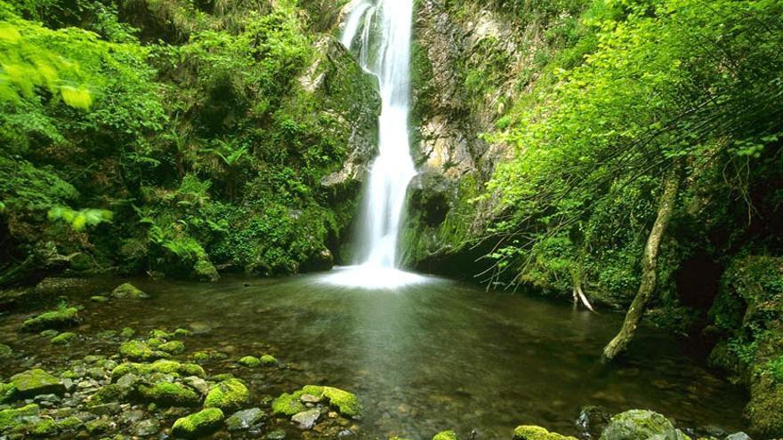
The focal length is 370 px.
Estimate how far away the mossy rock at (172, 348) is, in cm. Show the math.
Edges: (157, 349), (183, 343)
Actual size ≈ 35.1 cm
Size in pixels = √((183 - 157)² + (349 - 343)²) = 27 px
Distance = focal length · actual size / size in pixels = 370 · 35.1 / 27 = 481.0 cm
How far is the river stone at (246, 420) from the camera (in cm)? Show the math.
Edges: (226, 425), (266, 413)
Actual size ≈ 38.7 cm
Size in pixels = √((266 - 226)² + (425 - 413)²) = 42 px
Distance = focal length · actual size / size in pixels = 370 · 38.7 / 42 = 340.9 cm
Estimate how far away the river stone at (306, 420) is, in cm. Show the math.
Edges: (291, 420), (321, 411)
Actual size ≈ 30.0 cm
Size in pixels = √((321 - 291)² + (420 - 411)²) = 31 px
Distance = focal length · actual size / size in pixels = 370 · 30.0 / 31 = 358.1 cm
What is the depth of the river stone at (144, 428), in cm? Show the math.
Edges: (131, 431), (160, 424)
Actual size ≈ 25.2 cm
Size in pixels = √((160 - 131)² + (431 - 424)²) = 30 px
Distance = focal length · actual size / size in pixels = 370 · 25.2 / 30 = 310.8 cm
